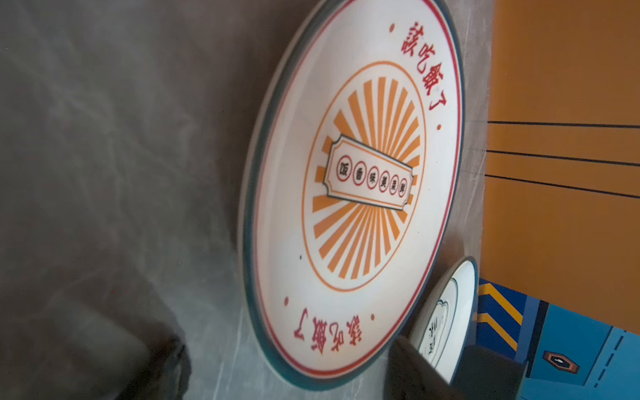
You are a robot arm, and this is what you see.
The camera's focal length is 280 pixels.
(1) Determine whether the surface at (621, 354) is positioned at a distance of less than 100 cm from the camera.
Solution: yes
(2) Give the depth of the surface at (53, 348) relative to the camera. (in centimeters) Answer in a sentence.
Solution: As far as I can tell, the surface at (53, 348) is 6.5 cm from the camera.
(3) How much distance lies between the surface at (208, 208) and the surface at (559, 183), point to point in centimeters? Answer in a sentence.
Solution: The direct distance between the surface at (208, 208) and the surface at (559, 183) works out to 41.1 cm.
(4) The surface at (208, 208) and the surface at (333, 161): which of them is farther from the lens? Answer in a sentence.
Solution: In terms of distance to the camera, between the surface at (208, 208) and the surface at (333, 161) the larger belongs to the surface at (333, 161).
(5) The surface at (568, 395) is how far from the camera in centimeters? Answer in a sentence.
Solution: The camera is separated from the surface at (568, 395) by 57.1 cm.
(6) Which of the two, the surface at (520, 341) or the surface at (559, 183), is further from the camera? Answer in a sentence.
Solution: Of the surface at (520, 341) and the surface at (559, 183), the more remote from the camera is the surface at (520, 341).
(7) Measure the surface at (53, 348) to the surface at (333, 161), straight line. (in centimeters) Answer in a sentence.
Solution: Taking depth into account, the surface at (53, 348) and the surface at (333, 161) are 10.8 cm apart.
